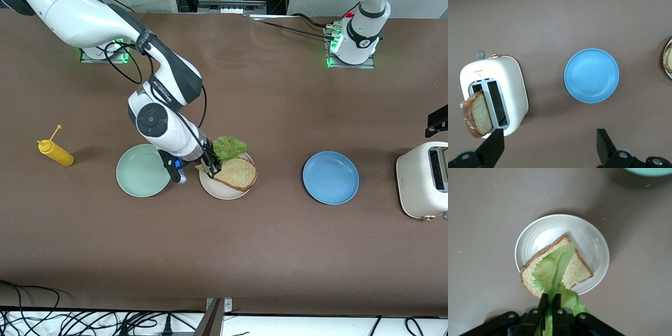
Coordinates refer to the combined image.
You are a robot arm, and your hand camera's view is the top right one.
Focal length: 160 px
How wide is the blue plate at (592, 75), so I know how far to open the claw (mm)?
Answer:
201mm
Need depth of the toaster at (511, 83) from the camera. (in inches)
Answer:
17.3in
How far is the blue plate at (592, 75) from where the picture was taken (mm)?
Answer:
580mm
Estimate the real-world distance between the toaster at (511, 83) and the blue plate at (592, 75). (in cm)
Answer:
29.1cm
